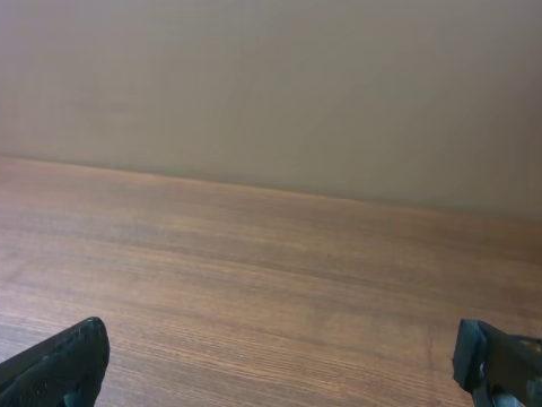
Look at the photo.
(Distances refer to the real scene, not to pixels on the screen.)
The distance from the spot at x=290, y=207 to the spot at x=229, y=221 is 10.6 cm.
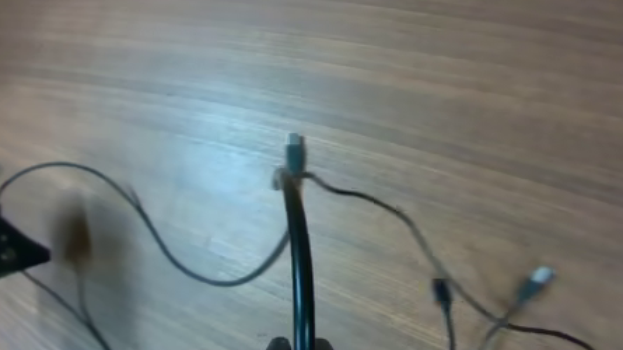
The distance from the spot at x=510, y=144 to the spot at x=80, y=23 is 56.9 cm.
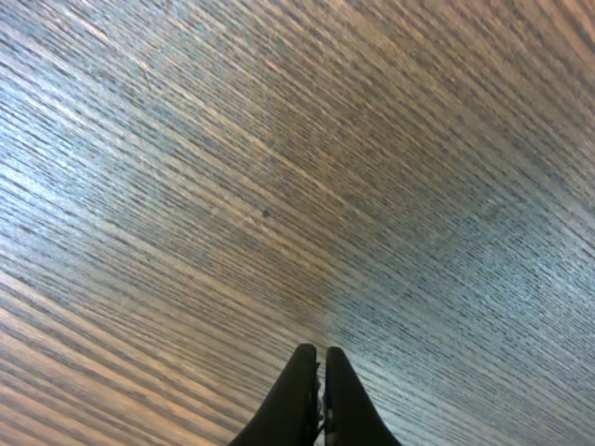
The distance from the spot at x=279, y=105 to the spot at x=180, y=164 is 2.5 cm.
